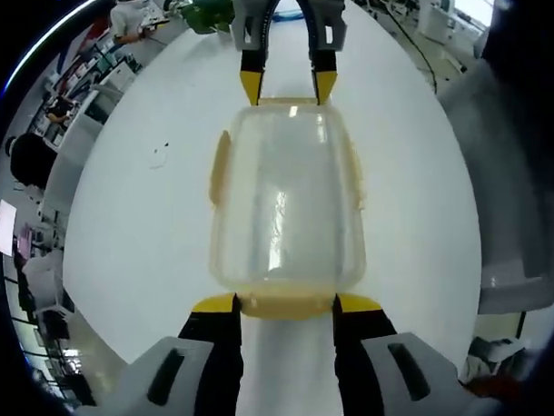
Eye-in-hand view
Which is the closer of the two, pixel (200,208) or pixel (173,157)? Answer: pixel (200,208)
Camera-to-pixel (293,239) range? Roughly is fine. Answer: ~188 mm
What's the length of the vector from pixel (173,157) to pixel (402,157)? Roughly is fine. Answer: ~403 mm
